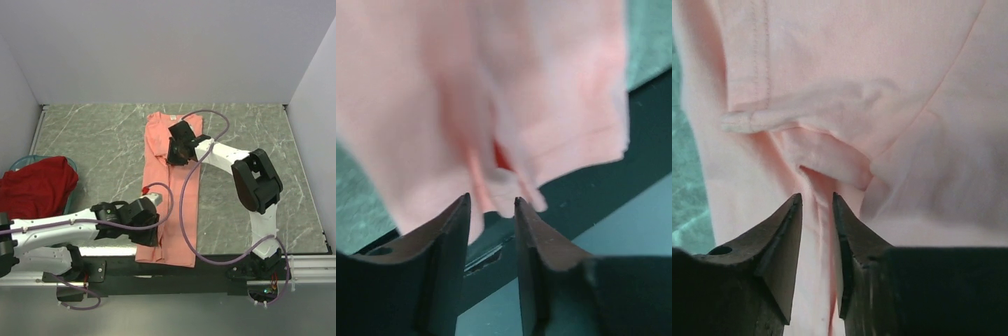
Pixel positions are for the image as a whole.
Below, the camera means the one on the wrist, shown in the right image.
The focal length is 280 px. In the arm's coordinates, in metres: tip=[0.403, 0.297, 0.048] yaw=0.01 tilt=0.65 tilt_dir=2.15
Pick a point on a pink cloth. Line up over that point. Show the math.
Pink cloth: pixel (876, 91)
Spot straight below the gripper: (834, 182)
Gap right in the picture ≈ 0.024 m
Gap up in the picture ≈ 0.057 m
Picture right, in the arm's axes = (cos(yaw), sin(yaw)) = (cos(0.01), sin(0.01)) = (1.000, 0.010)
Picture up, in the arm's axes = (-sin(yaw), cos(yaw)) = (-0.010, 1.000)
Move = gap right × picture right + gap up × picture up = 0.024 × (1.000, 0.010) + 0.057 × (-0.010, 1.000) = (0.023, 0.057) m
New position = tip + move = (0.403, 0.297) + (0.023, 0.057) = (0.426, 0.354) m
Distance to move = √(0.023² + 0.057²) = 0.061 m
Lined up already (within 0.02 m)? 0.061 ≥ 0.02, so no
